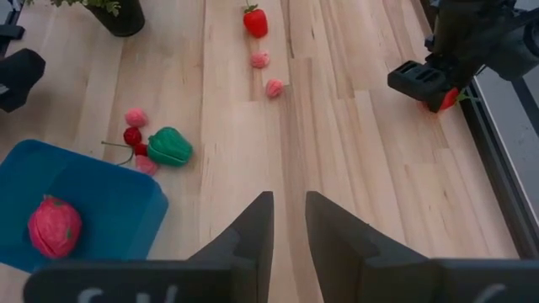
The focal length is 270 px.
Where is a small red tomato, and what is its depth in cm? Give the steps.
Position in the image: (255, 21)
Edge pixels: (243, 21), (266, 21)
Apparent span = 266 − 243 = 23 px
Physical span ≈ 3.7 cm
Depth = focal length × physical span ÷ apparent span = 270 × 3.7 ÷ 23 = 43.4 cm
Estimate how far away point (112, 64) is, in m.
0.448
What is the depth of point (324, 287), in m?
0.087
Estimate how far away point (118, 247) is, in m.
0.339
